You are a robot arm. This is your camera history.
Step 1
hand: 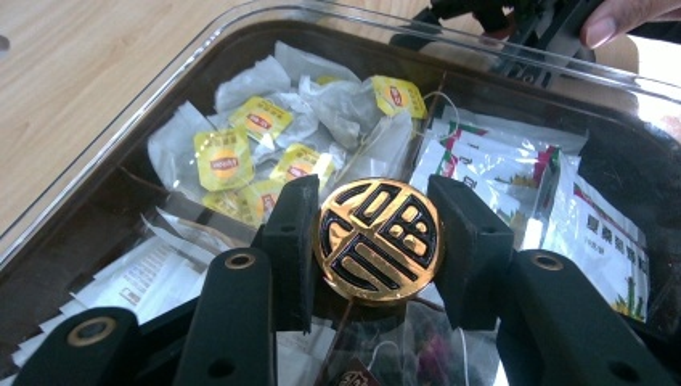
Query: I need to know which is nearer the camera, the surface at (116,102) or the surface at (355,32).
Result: surface at (355,32)
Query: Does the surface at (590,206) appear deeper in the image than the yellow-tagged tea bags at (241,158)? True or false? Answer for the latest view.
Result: False
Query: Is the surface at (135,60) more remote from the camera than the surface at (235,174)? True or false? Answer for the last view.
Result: True
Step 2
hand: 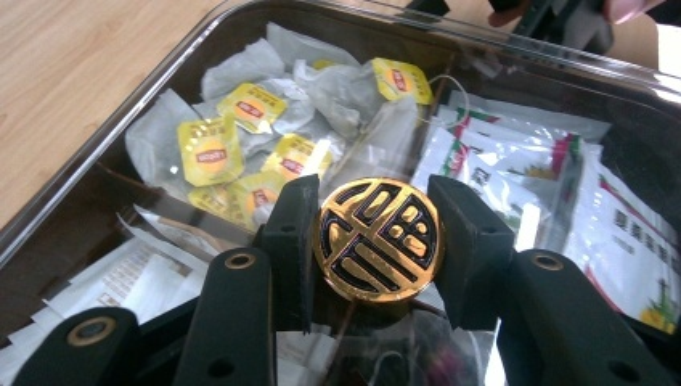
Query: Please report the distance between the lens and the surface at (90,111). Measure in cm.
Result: 23.6
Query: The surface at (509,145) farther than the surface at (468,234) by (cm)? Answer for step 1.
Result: 11.9
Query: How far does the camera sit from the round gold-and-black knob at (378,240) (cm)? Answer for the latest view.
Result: 8.8
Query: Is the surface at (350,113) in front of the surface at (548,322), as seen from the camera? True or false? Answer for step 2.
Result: False
